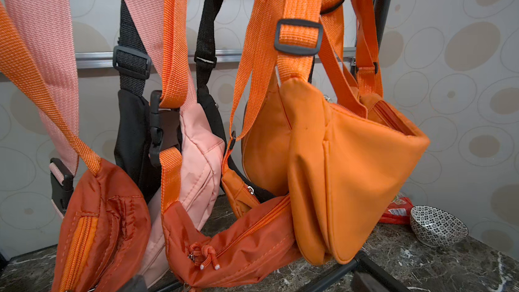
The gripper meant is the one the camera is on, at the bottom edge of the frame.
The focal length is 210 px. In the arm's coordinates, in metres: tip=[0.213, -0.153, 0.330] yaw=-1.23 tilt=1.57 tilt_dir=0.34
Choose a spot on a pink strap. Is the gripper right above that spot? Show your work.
Pink strap: at (38, 5)
Where the gripper would land: below the picture
Error right in the picture ≈ -0.157 m
Error up in the picture ≈ 0.126 m
Picture right, in the arm's axes = (cos(yaw), sin(yaw)) = (cos(-1.23), sin(-1.23)) = (0.334, -0.942)
Picture up, in the arm's axes = (-sin(yaw), cos(yaw)) = (0.942, 0.334)
Move = error right × picture right + error up × picture up = -0.157 × (0.334, -0.942) + 0.126 × (0.942, 0.334) = (0.066, 0.190) m
Target = tip + move = (0.213, -0.153) + (0.066, 0.190) = (0.279, 0.037) m
Distance to move = √(0.066² + 0.190²) = 0.201 m
Lined up (within 0.02 m)? 0.201 ≥ 0.02, so no
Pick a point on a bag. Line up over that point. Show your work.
Bag: at (105, 225)
Where the gripper would land: below the picture
Error right in the picture ≈ -0.141 m
Error up in the picture ≈ 0.095 m
Picture right, in the arm's axes = (cos(yaw), sin(yaw)) = (cos(-1.23), sin(-1.23)) = (0.334, -0.942)
Picture up, in the arm's axes = (-sin(yaw), cos(yaw)) = (0.942, 0.334)
Move = error right × picture right + error up × picture up = -0.141 × (0.334, -0.942) + 0.095 × (0.942, 0.334) = (0.042, 0.165) m
Target = tip + move = (0.213, -0.153) + (0.042, 0.165) = (0.255, 0.012) m
Distance to move = √(0.042² + 0.165²) = 0.170 m
Lined up to begin with (within 0.02 m)? 0.170 ≥ 0.02, so no
